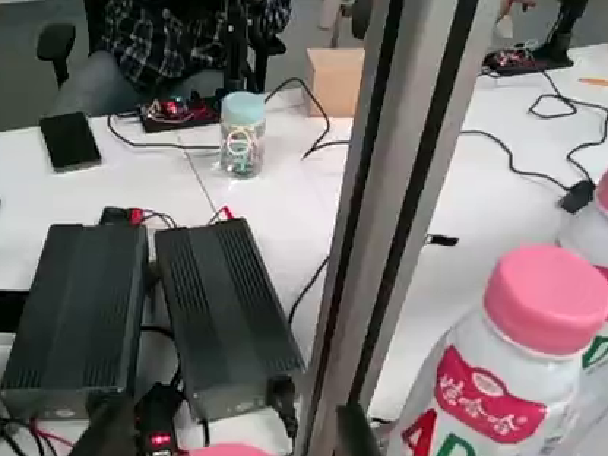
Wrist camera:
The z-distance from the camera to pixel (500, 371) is 210 mm.
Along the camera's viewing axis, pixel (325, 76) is 997 mm out.
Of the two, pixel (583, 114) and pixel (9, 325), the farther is pixel (583, 114).
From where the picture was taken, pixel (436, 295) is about 736 mm away.
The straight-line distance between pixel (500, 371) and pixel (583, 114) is 1075 mm.
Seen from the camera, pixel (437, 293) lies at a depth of 741 mm.
